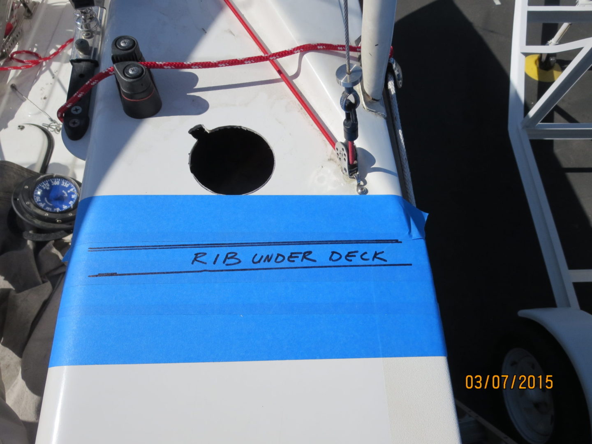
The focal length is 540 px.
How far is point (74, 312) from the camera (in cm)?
65.8
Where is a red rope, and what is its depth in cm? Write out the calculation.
Location: (202, 67)
Edge pixels: (60, 107), (358, 48)
Span in pixels = √((358 − 60)² + (107 − 48)²) = 304 px
True span ≈ 44.1 cm
Depth = focal length × true span ÷ span in pixels = 540 × 44.1 ÷ 304 = 78.3 cm
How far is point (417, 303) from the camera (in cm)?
66.8
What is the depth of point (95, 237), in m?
0.689
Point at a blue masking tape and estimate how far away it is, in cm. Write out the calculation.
Location: (245, 281)
Edge pixels: (64, 284), (428, 278)
Span in pixels = √((428 − 64)² + (284 − 278)²) = 364 px
True span ≈ 44.9 cm
Depth = focal length × true span ÷ span in pixels = 540 × 44.9 ÷ 364 = 66.6 cm
